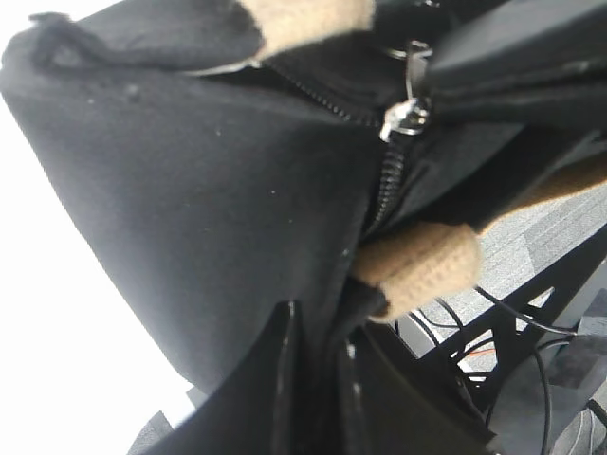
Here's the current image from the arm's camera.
point [452, 359] depth (from camera) (inches) = 22
sensor-to-point [147, 393] distance (inches) = 12
farther from camera (point [112, 391] vs point [508, 333]) = point [508, 333]
distance between point [266, 411] and point [112, 391] (inches) = 10
depth of point [564, 372] (inches) = 19
d(point [590, 213], point [564, 372]) (inches) = 50
point [266, 411] distance from lens (inches) = 3
point [590, 213] depth (inches) = 61
